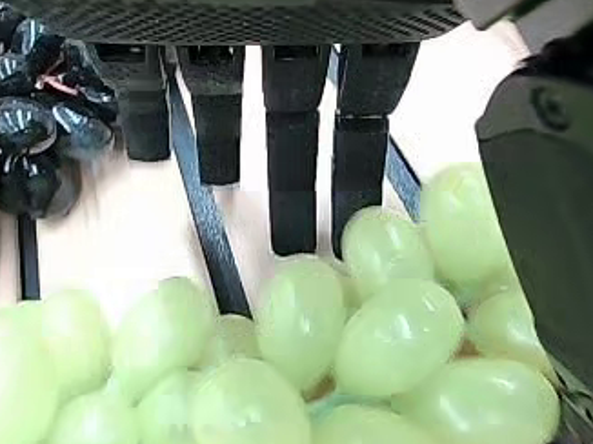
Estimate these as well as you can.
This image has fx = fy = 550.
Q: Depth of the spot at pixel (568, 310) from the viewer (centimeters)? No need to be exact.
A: Around 8 centimeters.
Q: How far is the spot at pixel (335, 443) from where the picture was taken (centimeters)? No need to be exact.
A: Its depth is about 11 centimeters.
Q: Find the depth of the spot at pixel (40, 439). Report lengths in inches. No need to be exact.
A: The camera is 5 inches from the spot at pixel (40, 439).
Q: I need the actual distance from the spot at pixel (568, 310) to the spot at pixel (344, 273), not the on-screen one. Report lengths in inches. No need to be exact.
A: approx 3 inches
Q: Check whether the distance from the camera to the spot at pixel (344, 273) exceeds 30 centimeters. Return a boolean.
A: False
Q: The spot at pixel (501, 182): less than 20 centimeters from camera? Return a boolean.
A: True
